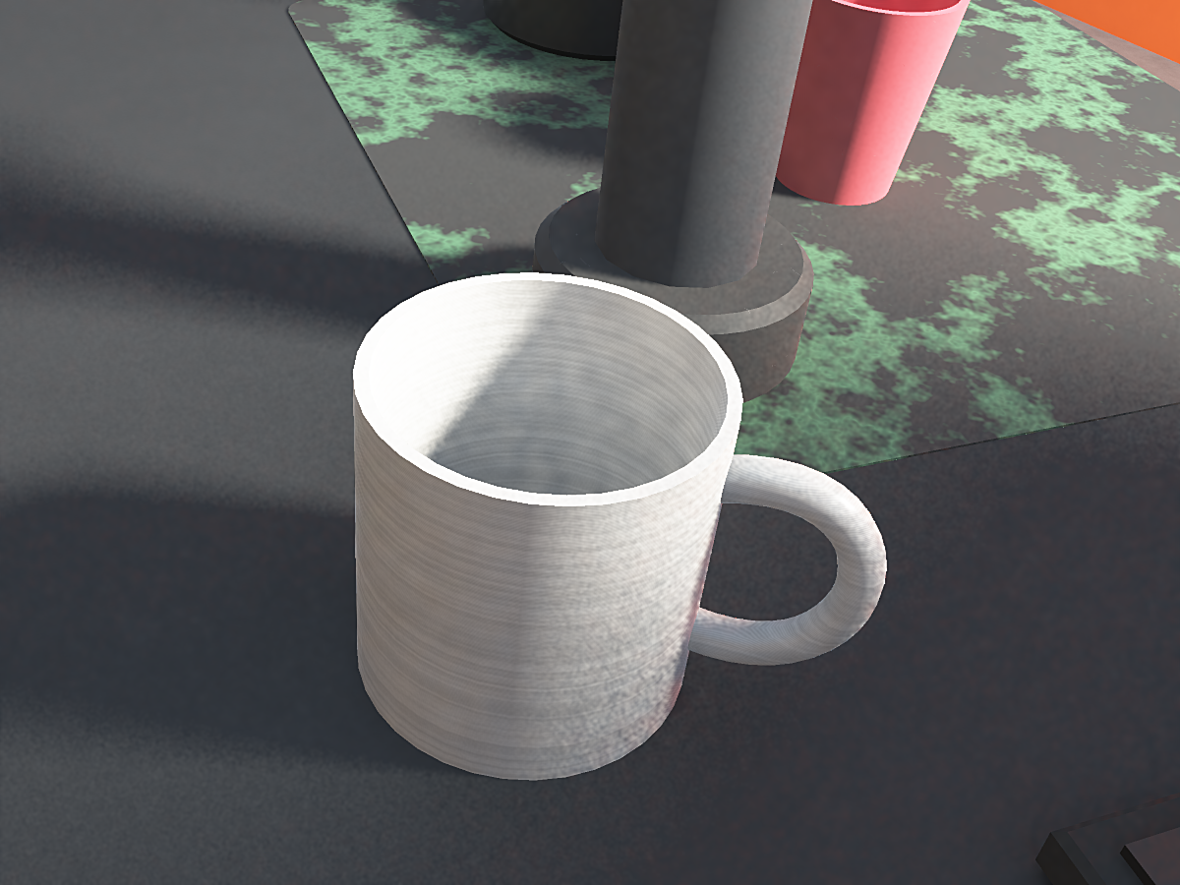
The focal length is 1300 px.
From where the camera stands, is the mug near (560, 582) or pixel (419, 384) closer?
The mug near (560, 582).
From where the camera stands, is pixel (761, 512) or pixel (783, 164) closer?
Pixel (761, 512).
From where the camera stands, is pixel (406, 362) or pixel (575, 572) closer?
Pixel (575, 572).
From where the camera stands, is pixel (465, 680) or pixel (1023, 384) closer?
Pixel (465, 680).
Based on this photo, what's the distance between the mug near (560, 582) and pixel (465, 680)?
Roughly 3.6 cm.
